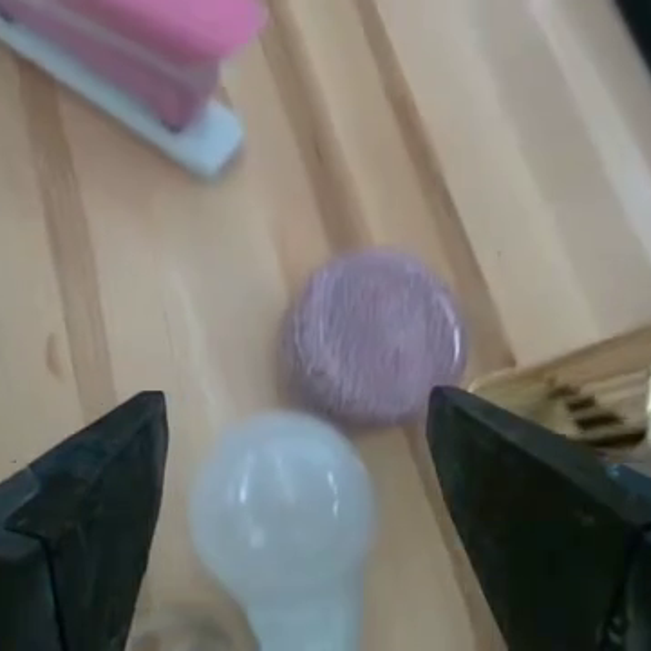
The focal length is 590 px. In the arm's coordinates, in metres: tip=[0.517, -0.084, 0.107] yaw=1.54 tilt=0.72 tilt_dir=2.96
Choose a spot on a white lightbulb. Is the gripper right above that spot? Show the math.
White lightbulb: at (284, 510)
Spot straight below the gripper: (252, 460)
Gap right in the image ≈ 0.008 m
Gap up in the image ≈ -0.014 m
Image right, in the arm's axes = (cos(yaw), sin(yaw)) = (cos(1.54), sin(1.54)) = (0.031, 1.000)
Image up, in the arm's axes = (-sin(yaw), cos(yaw)) = (-1.000, 0.031)
Move = gap right · image right + gap up · image up = 0.008 · (0.031, 1.000) + (-0.014) · (-1.000, 0.031) = (0.014, 0.008) m
Goal = tip + move = (0.517, -0.084) + (0.014, 0.008) = (0.531, -0.076) m
Distance to move = √(0.014² + 0.008²) = 0.016 m
Lined up (within 0.02 m)? 0.016 < 0.02, so yes
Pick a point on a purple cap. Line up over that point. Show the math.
Purple cap: at (373, 339)
Spot straight below the gripper: (252, 460)
Gap right in the image ≈ 0.040 m
Gap up in the image ≈ 0.039 m
Image right, in the arm's axes = (cos(yaw), sin(yaw)) = (cos(1.54), sin(1.54)) = (0.031, 1.000)
Image up, in the arm's axes = (-sin(yaw), cos(yaw)) = (-1.000, 0.031)
Move = gap right · image right + gap up · image up = 0.040 · (0.031, 1.000) + 0.039 · (-1.000, 0.031) = (-0.038, 0.041) m
Goal = tip + move = (0.517, -0.084) + (-0.038, 0.041) = (0.479, -0.043) m
Distance to move = √((-0.038)² + 0.041²) = 0.056 m
Already lined up (within 0.02 m)? 0.056 ≥ 0.02, so no
